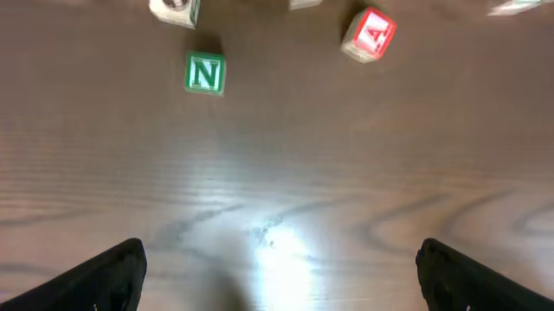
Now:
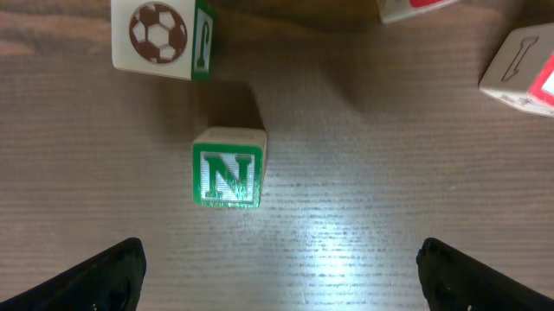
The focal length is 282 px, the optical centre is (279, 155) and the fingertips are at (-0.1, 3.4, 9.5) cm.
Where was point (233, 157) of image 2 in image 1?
[208, 62]
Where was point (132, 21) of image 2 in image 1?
out of view
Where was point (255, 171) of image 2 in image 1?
[220, 72]
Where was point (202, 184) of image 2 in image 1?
[191, 76]
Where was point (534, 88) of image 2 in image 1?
[354, 38]
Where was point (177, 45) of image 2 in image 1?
out of view
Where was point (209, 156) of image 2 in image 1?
[195, 60]
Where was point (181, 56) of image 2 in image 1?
[186, 4]
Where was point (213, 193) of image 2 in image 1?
[196, 83]
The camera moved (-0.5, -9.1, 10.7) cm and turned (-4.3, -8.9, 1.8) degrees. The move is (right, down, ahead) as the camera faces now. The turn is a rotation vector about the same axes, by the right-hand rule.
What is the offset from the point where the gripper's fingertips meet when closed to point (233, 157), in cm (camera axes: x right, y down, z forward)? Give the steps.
Same point in image 1: (208, 62)
Lens distortion: small
With the camera's turn undone = (208, 62) rotated by (4.3, 8.9, -1.8) degrees = (249, 42)
Disparity in y = 42 - 157 = -115 px
Pixels from centre = 42 - 155 = -113 px
Depth = (focal length × move down - pixels from centre × move ahead) / disparity = (282 × (-9.1) - (-113) × 10.7) / (-115) = (-2566.2 - (-1209.1)) / (-115) = -1357.1 / (-115) = 11.8 cm
Right of the camera = (x - centre x) × depth / focal length = (233 - 279) × 11.8 / 282 = -1.9 cm
Down from the camera = (y - centre y) × depth / focal length = (157 - 155) × 11.8 / 282 = 0.1 cm
Offset = (right, down, depth) - fingertips = (-1.9, 0.1, 11.8) - (-0.1, 3.4, 9.5) = (-1.8, -3.3, 2.3) cm
Is that point where the fingertips would close? no
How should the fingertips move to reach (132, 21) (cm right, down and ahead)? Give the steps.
Same point in image 1: out of view, so can't triangulate
Depth by eye ≈ 10.1 cm
Right of the camera = (x - centre x) × depth / focal length = (132 - 279) × 10.1 / 282 = -5.3 cm
Down from the camera = (y - centre y) × depth / focal length = (21 - 155) × 10.1 / 282 = -4.8 cm
Offset = (right, down, depth) - fingertips = (-5.3, -4.8, 10.1) - (-0.1, 3.4, 9.5) = (-5.2, -8.2, 0.6) cm
Is that point where the fingertips would close? no
